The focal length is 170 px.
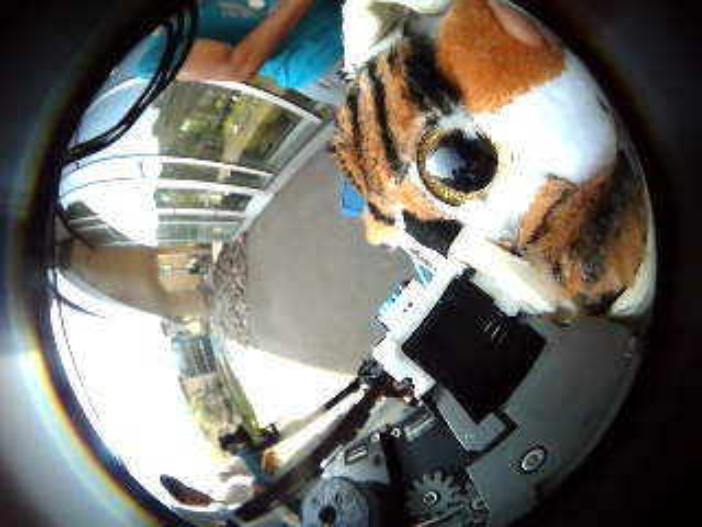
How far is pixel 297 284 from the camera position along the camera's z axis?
2.287 meters

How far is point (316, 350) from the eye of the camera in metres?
2.075

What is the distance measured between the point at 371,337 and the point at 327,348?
0.729 metres

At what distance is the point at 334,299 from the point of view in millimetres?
1823

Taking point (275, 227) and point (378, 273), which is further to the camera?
point (275, 227)

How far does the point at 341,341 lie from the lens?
1783 millimetres

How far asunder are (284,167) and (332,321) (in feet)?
7.019

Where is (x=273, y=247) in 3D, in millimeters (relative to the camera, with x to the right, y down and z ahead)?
(-1340, -206, 2740)

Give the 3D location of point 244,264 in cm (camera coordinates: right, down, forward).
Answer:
(-270.4, 14.4, 384.0)

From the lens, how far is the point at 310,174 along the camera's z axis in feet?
6.649

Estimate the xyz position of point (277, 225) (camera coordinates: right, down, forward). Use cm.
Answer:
(-121.2, -56.0, 261.7)

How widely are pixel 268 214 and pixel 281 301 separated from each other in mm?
1605

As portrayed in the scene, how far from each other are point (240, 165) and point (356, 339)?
267.0cm

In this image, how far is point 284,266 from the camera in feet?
8.249

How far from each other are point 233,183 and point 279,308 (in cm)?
220.2

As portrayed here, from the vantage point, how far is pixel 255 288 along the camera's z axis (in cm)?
344.7

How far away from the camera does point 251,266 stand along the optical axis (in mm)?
3583

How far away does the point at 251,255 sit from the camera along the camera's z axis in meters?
3.533

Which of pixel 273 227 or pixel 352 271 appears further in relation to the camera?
pixel 273 227

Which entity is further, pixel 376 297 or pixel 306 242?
pixel 306 242

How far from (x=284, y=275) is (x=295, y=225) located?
825 millimetres
